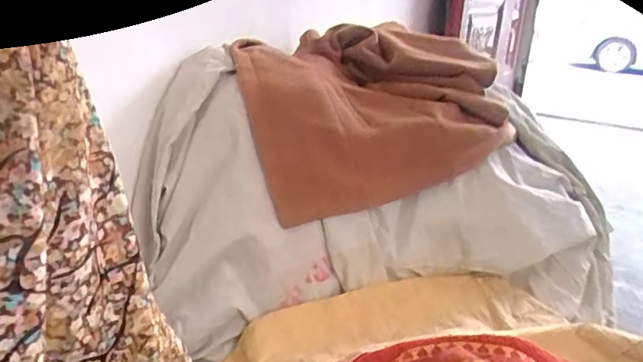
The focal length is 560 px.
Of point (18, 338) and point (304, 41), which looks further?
point (304, 41)

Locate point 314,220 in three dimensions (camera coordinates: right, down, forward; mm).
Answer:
(-11, 61, 874)

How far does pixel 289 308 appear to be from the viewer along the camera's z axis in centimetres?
85.1

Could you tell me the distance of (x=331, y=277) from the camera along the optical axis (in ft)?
2.85

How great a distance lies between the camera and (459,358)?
58.2 centimetres

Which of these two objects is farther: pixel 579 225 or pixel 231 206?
pixel 579 225

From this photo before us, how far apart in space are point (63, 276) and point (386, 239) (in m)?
0.69

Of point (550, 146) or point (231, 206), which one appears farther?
point (550, 146)

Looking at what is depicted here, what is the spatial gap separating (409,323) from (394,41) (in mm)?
576

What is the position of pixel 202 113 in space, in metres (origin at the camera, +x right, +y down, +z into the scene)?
(-0.189, -0.108, 0.899)

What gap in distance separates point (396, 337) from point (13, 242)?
0.64 m

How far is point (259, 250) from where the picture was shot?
2.798 feet

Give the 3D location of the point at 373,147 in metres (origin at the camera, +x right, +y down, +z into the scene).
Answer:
(0.086, -0.056, 0.935)

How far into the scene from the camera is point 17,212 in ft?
0.69

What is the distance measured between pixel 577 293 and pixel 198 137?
26.44 inches

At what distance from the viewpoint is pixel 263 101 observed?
3.097 ft

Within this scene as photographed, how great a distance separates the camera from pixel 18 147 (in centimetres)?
20.7

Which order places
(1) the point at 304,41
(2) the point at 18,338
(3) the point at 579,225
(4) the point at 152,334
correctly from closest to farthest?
(2) the point at 18,338 → (4) the point at 152,334 → (3) the point at 579,225 → (1) the point at 304,41

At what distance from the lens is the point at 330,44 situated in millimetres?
1129

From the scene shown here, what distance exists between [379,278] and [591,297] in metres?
0.37

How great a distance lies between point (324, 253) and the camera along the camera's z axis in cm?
86.5

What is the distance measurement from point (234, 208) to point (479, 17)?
7.050 ft

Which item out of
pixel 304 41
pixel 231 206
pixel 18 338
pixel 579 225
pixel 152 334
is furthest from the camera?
pixel 304 41
